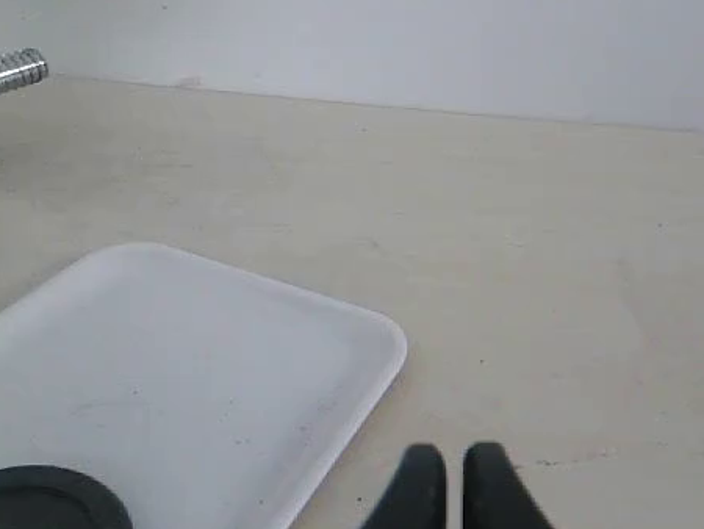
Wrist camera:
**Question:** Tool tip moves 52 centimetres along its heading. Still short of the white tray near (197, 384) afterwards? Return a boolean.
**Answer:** false

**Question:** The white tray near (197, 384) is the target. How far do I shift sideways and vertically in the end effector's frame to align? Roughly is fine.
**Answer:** Aligning the claw with the white tray near (197, 384) in the tool frame takes 13 centimetres to the left and 10 centimetres down.

